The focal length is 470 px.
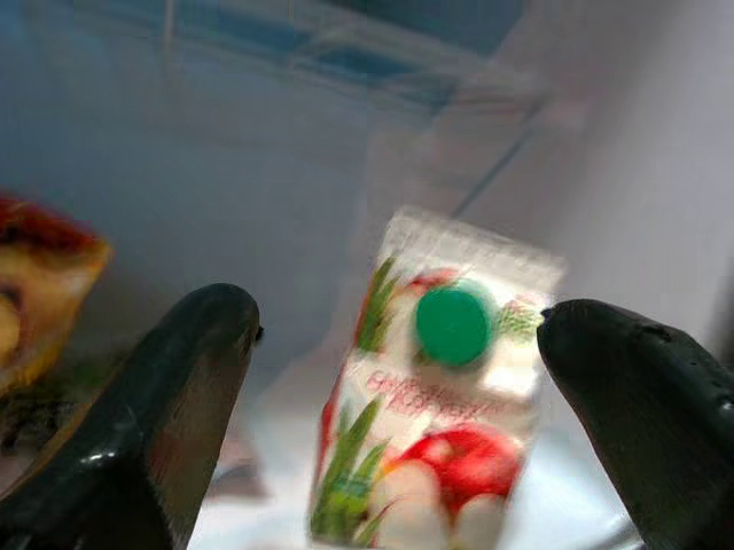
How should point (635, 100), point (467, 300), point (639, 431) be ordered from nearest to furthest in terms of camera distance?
point (639, 431) → point (467, 300) → point (635, 100)

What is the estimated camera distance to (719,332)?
170mm

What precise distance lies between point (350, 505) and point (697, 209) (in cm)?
16.6

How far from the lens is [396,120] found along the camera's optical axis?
0.316 m

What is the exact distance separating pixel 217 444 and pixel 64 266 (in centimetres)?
12.2

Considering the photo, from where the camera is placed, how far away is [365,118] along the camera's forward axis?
0.310 meters

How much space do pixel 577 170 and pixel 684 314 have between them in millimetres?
79

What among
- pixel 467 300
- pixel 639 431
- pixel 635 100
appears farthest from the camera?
pixel 635 100

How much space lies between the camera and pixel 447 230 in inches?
6.13

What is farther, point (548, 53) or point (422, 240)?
point (548, 53)

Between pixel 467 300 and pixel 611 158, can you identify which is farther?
pixel 611 158

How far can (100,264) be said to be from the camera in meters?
0.175

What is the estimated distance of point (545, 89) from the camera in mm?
233

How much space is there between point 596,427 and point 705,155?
14.4 centimetres

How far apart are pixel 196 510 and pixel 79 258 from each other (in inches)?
5.20

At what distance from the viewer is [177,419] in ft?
0.203

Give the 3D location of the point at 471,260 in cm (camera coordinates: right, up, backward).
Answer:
(3.6, 0.4, -15.5)

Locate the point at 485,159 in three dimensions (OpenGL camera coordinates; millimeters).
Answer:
(69, 65, -267)

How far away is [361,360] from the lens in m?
0.152

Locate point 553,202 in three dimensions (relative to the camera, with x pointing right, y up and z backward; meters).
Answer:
(0.093, 0.035, -0.228)

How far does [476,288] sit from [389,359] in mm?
37

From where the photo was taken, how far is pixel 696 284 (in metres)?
0.174

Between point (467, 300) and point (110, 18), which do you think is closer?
point (467, 300)
